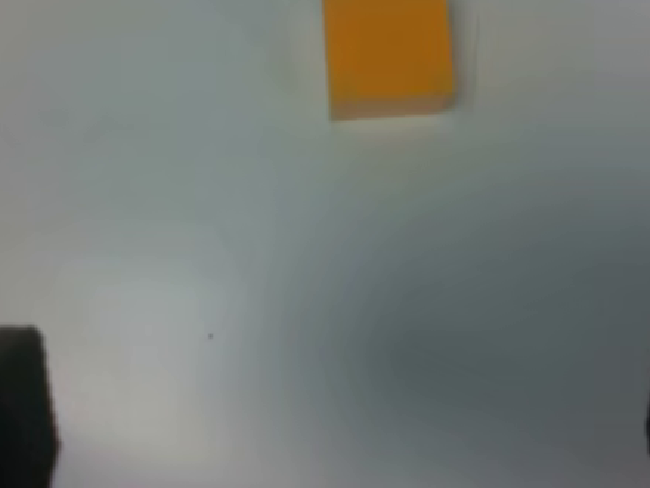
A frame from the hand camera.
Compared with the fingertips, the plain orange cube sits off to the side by 3 cm right.
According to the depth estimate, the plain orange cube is 29 cm from the camera.
